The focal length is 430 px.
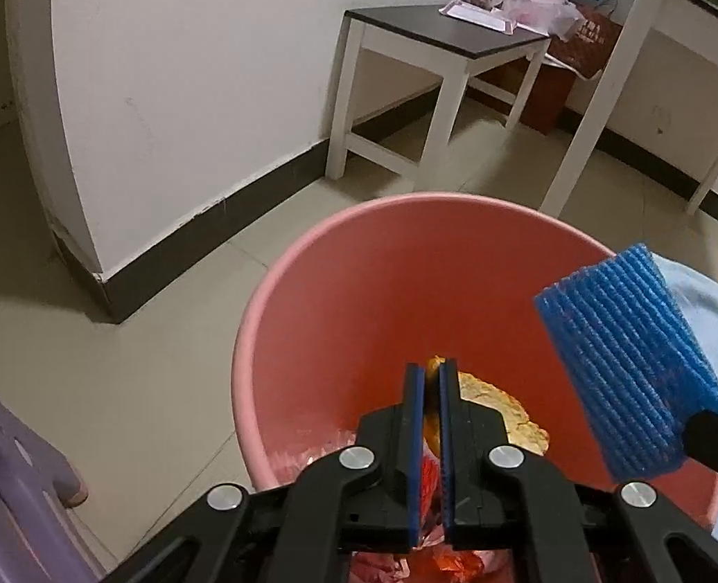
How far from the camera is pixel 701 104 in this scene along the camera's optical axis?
121.7 cm

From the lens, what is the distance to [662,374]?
12.6 cm

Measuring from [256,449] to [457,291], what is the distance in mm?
177

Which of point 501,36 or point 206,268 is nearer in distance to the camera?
point 206,268

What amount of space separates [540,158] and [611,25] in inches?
24.95

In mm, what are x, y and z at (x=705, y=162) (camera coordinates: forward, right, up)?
(1345, 1490, 556)

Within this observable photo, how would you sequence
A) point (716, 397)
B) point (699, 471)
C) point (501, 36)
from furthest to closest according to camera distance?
point (501, 36) > point (699, 471) > point (716, 397)

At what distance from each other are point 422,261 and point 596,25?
1617 mm

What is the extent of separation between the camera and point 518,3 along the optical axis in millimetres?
1118

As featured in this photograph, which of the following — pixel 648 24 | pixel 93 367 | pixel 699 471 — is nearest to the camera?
pixel 699 471

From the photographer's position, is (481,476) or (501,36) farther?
(501,36)

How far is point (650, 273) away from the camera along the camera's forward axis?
138mm

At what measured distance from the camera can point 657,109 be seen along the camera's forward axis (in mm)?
1359

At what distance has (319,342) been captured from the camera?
0.738 feet

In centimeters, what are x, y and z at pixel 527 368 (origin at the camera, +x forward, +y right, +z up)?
(27.4, 11.4, -5.4)

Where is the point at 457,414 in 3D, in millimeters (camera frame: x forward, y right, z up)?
(96, 22, -29)

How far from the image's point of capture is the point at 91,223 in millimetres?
572

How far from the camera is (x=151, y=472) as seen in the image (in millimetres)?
557

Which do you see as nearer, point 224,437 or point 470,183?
point 224,437

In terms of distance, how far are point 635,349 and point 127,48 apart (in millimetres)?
643

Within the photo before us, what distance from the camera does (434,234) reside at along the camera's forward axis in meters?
0.239

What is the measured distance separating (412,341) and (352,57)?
802mm

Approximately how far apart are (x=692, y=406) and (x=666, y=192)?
1875mm
